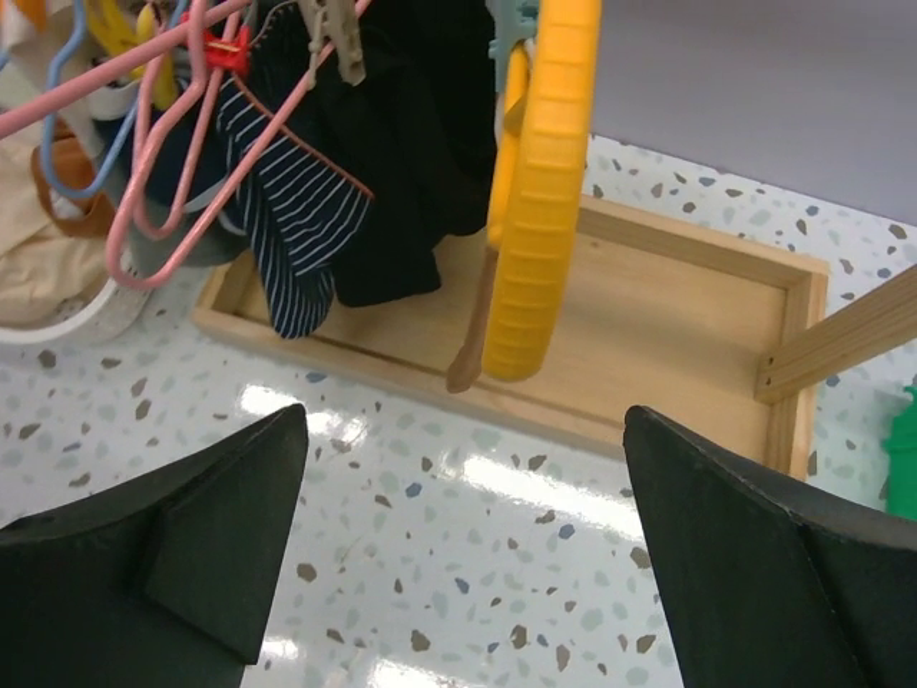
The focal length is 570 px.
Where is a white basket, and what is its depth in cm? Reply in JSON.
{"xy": [83, 323], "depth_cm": 47.4}
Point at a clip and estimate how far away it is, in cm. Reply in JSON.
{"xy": [221, 53], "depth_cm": 24.1}
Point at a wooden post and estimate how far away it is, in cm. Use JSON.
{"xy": [877, 323], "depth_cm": 40.0}
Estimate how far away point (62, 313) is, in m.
0.528
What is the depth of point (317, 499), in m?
0.519
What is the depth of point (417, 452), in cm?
53.5
